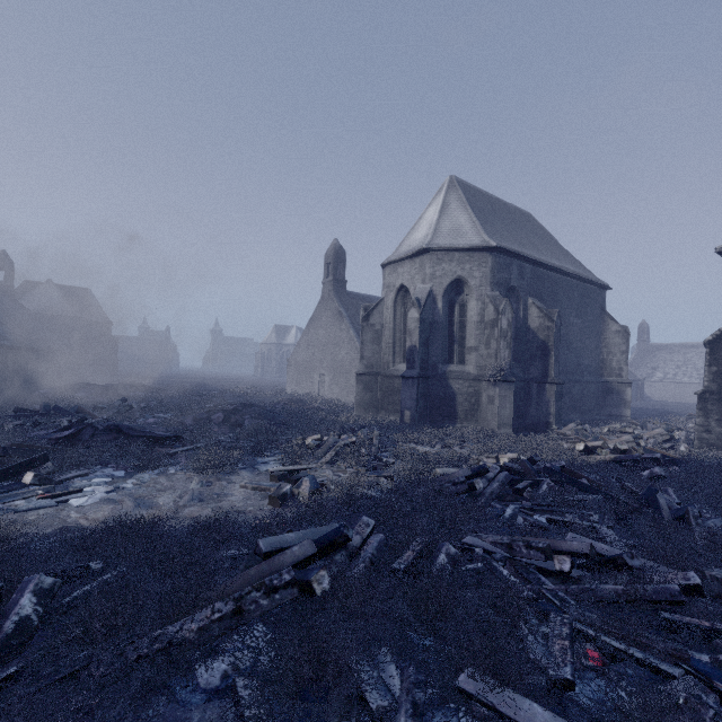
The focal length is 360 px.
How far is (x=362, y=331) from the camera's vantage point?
17000mm

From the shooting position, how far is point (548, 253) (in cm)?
1842

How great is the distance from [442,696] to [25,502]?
6.82m

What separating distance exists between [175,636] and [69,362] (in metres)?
43.4

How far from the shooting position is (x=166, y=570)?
3809 mm

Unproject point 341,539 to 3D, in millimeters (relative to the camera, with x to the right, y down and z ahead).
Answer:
(-220, 1993, 4023)

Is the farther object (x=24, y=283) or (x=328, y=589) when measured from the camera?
(x=24, y=283)

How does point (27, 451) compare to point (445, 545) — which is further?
point (27, 451)

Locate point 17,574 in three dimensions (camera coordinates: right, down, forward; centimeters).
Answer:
(-301, 187, 316)

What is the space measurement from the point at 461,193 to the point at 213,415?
14719 millimetres

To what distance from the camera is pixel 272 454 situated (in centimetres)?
982

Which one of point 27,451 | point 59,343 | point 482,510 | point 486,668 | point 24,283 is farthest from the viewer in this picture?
point 24,283

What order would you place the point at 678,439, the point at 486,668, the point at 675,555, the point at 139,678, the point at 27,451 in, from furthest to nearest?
the point at 678,439
the point at 27,451
the point at 675,555
the point at 486,668
the point at 139,678

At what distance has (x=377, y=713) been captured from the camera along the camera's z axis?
7.91 ft

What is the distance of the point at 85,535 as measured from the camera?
435 cm

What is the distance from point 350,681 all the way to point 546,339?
15469mm

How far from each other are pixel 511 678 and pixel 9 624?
398cm

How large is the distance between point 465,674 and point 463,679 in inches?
2.3

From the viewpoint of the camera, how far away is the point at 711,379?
12.5 m

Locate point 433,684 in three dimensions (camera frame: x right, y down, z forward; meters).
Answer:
(0.53, 2.37, 2.65)

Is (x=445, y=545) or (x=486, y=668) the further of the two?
(x=445, y=545)

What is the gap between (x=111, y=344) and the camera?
51.2 meters

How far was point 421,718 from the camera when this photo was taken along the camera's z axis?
237 cm
